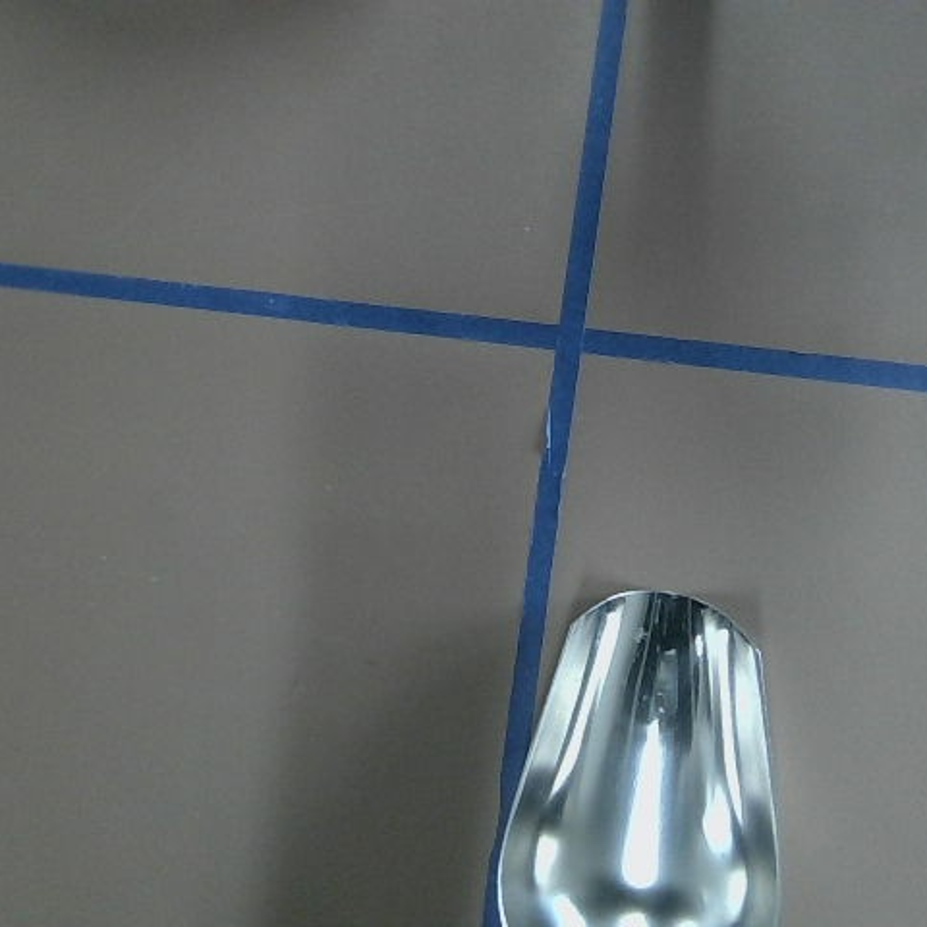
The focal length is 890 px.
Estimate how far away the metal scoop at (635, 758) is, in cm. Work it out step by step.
Actual size ≈ 8.9 cm
Endpoints: (528, 758), (769, 758)
Size in the image = 769 − 528 = 241 px
Distance from the camera = focal length × actual size ÷ size in the image = 890 × 8.9 ÷ 241 = 32.9 cm
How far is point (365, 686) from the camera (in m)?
0.359
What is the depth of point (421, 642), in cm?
35.7
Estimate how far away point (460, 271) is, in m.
0.357
